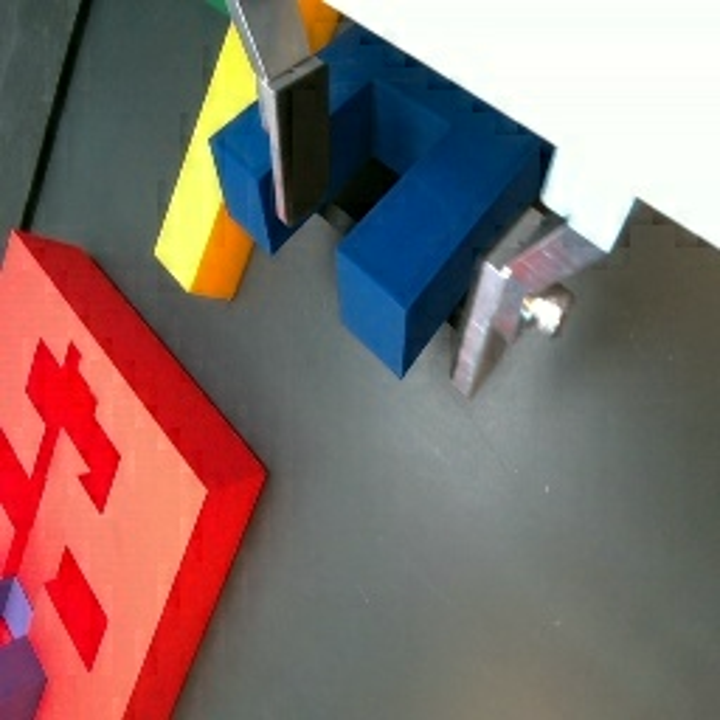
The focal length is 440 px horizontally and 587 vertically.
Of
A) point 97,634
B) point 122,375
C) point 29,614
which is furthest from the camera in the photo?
point 29,614

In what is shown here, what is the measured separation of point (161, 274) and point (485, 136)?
24.5cm

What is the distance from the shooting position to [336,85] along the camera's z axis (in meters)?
0.189

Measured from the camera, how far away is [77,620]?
0.289 m

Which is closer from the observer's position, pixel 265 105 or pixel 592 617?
pixel 265 105

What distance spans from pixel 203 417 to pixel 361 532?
11.2 cm

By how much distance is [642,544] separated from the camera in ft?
0.607

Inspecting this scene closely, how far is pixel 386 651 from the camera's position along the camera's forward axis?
0.237 metres

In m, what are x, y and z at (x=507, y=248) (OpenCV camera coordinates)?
(0.038, -0.021, 0.107)

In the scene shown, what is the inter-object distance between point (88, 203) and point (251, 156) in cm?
26.8

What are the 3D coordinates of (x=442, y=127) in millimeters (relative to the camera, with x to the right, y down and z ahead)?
(37, -71, 177)

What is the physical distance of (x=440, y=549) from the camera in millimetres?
225

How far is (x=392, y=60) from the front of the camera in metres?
0.194

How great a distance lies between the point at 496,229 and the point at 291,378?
0.471 feet

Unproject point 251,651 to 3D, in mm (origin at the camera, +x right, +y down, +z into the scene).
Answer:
(-63, 137, 278)

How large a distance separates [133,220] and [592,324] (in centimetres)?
31.7

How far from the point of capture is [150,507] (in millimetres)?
245

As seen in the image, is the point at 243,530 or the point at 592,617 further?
the point at 243,530

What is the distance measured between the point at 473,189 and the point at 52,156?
0.400m

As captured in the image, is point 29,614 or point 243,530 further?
point 29,614

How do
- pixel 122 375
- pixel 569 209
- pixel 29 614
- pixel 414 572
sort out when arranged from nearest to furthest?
1. pixel 569 209
2. pixel 414 572
3. pixel 122 375
4. pixel 29 614

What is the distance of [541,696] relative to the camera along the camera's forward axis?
202mm

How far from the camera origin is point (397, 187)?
0.159 metres
